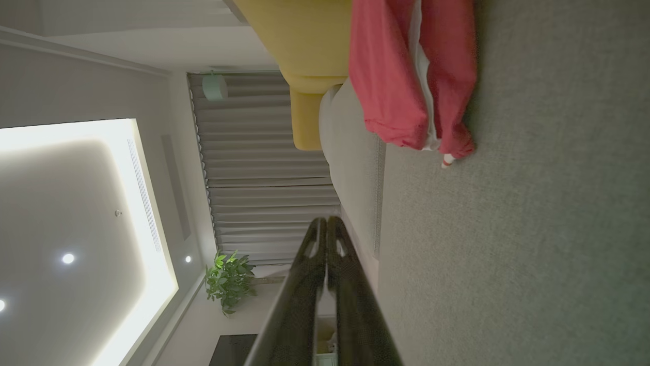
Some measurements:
farther one between the surface at [257, 177] and the shirt seen at [397, 75]:
The surface at [257, 177]
farther one between the surface at [224, 138] and the surface at [137, 209]:
The surface at [224, 138]
farther one between the surface at [418, 73] and the surface at [174, 90]:
The surface at [174, 90]
farther one between the surface at [593, 67] and the surface at [275, 275]:
The surface at [275, 275]
